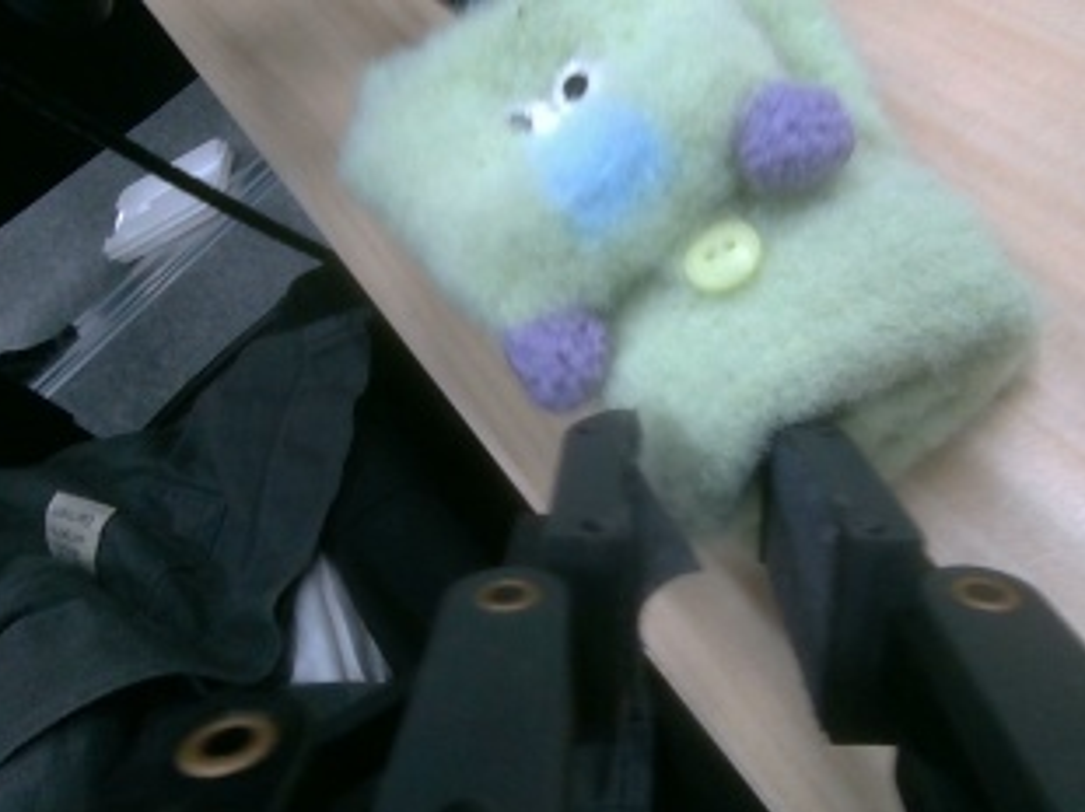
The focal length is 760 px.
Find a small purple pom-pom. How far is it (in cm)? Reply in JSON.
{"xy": [796, 134], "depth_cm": 10.4}
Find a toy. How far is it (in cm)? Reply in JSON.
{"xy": [649, 183], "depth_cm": 10.9}
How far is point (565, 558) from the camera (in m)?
0.07
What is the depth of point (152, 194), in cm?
130.0
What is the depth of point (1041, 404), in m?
0.12
